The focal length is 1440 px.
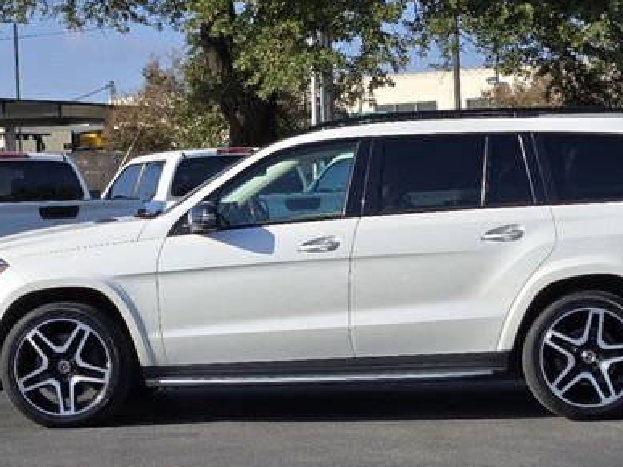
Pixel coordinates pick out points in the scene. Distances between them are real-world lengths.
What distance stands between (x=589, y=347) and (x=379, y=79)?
11824 millimetres

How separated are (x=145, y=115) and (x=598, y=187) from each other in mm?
37152

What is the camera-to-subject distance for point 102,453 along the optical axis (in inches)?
324

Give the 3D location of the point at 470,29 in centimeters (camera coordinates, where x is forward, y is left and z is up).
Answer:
(1822, -202, 257)

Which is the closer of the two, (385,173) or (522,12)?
(385,173)

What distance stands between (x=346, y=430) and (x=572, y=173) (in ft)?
6.93

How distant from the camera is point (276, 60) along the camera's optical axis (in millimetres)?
18454

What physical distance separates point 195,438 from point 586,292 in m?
2.52

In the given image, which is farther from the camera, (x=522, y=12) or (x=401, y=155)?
(x=522, y=12)

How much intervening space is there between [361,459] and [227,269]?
5.24 feet

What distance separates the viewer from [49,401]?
9.01 meters

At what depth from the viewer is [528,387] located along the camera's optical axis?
9.53 meters

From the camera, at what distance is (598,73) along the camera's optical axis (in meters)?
21.2

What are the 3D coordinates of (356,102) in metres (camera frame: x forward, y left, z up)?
(35.62, -1.12, 3.24)

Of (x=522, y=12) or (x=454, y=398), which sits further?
(x=522, y=12)

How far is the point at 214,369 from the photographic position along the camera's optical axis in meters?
8.88

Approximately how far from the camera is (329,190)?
354 inches

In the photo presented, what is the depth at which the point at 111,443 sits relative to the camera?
8.49 metres

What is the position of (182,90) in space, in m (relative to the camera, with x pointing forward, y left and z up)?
(41.01, 3.63, 4.02)

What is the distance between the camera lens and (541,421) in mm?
8842

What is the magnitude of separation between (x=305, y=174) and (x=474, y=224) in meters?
1.14
